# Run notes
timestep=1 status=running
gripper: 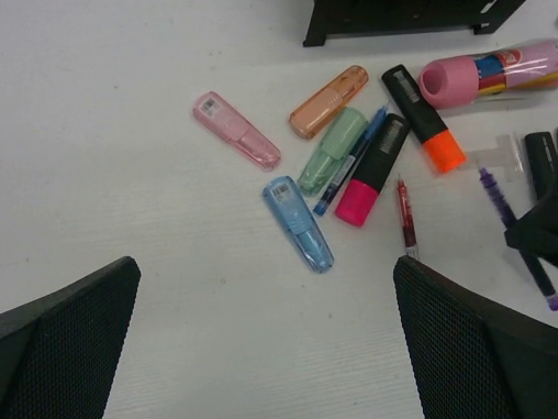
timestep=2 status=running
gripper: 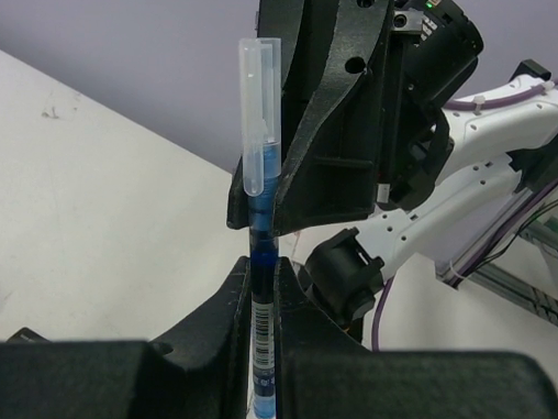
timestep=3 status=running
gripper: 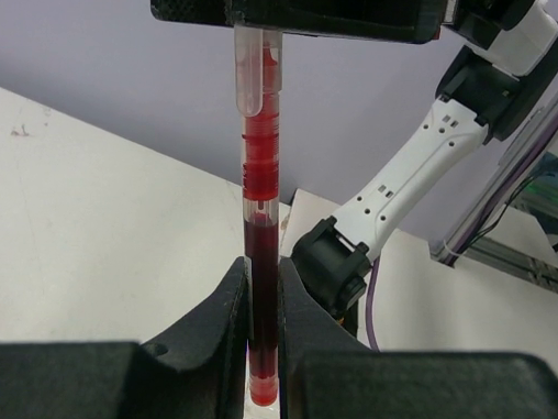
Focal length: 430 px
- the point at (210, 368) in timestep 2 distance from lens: 7 centimetres
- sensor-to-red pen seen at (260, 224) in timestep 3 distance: 12 centimetres
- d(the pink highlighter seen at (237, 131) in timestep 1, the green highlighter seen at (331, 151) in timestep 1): 8 centimetres
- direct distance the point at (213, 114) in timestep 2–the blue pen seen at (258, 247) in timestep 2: 66 centimetres
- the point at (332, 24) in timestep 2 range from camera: 18 centimetres
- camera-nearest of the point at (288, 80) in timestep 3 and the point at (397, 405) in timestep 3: The point at (397, 405) in timestep 3
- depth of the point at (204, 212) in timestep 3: 67 centimetres
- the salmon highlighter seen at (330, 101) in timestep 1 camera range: 37 centimetres
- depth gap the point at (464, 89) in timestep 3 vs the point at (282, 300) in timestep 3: 35 centimetres
